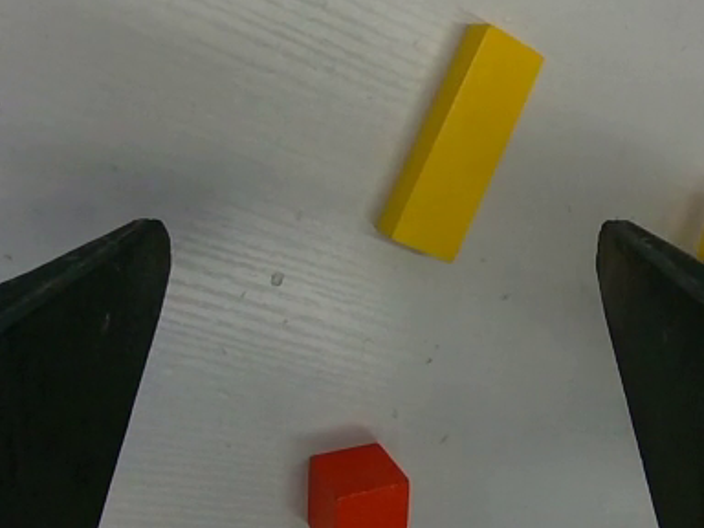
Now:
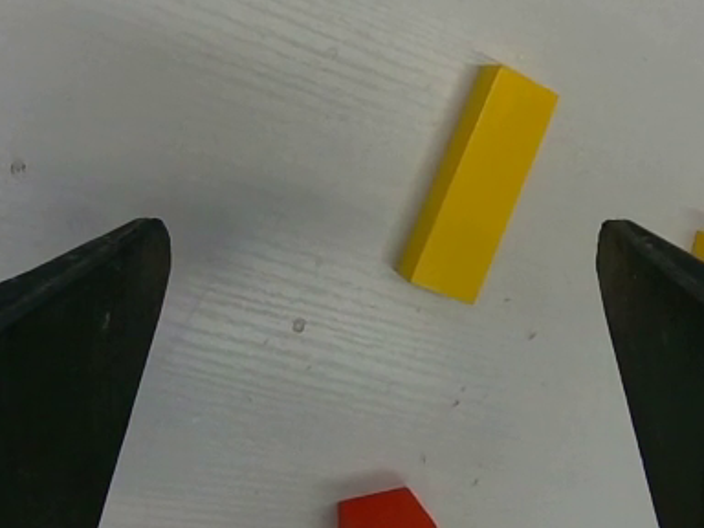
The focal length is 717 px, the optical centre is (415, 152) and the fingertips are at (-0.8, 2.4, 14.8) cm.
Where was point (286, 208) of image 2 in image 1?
[267, 159]
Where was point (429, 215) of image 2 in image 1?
[412, 174]
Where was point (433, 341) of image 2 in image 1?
[409, 299]
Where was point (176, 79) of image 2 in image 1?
[159, 21]
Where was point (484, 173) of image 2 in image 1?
[469, 132]
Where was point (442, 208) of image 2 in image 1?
[424, 167]
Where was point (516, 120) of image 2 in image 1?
[501, 81]
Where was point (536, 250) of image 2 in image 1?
[515, 211]
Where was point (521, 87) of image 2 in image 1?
[508, 47]
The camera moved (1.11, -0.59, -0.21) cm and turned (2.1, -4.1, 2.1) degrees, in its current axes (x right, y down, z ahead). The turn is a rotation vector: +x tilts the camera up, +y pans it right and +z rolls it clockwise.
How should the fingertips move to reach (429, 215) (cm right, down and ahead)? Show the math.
In image 1: (412, 174)
Lens distortion: small
Without the rotation = (412, 174) rotated by (-2.1, 4.1, -2.1) degrees = (465, 200)
Shift in x = 465 - 429 = 36 px
Pixels from centre = 465 - 415 = 50 px
Depth = (focal length * move right - pixels from centre * move ahead) / shift = (717 * 1.11 - 50 * (-0.21)) / 36 = (795.87 - (-10.5)) / 36 = 806.37 / 36 = 22.4 cm
Right of the camera = (x - centre x) * depth / focal length = (429 - 415) * 22.4 / 717 = 0.4 cm
Down from the camera = (y - centre y) * depth / focal length = (215 - 152) * 22.4 / 717 = 2.0 cm
From the fingertips = (right, down, depth) - fingertips = (0.4, 2.0, 22.4) - (-0.8, 2.4, 14.8) = (1.2, -0.4, 7.6) cm
Is that point where the fingertips would close? no
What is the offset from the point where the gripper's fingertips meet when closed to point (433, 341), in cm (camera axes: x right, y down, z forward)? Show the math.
In image 1: (409, 299)
Lens distortion: small
Without the rotation = (409, 299) rotated by (-2.1, 4.1, -2.1) degrees = (466, 326)
Shift in x = 466 - 433 = 33 px
Pixels from centre = 466 - 415 = 51 px
Depth = (focal length * move right - pixels from centre * move ahead) / shift = (717 * 1.11 - 51 * (-0.21)) / 33 = (795.87 - (-10.71)) / 33 = 806.58 / 33 = 24.4 cm
Right of the camera = (x - centre x) * depth / focal length = (433 - 415) * 24.4 / 717 = 0.6 cm
Down from the camera = (y - centre y) * depth / focal length = (341 - 152) * 24.4 / 717 = 6.4 cm
From the fingertips = (right, down, depth) - fingertips = (0.6, 6.4, 24.4) - (-0.8, 2.4, 14.8) = (1.4, 4.0, 9.6) cm
Is that point where the fingertips would close? no
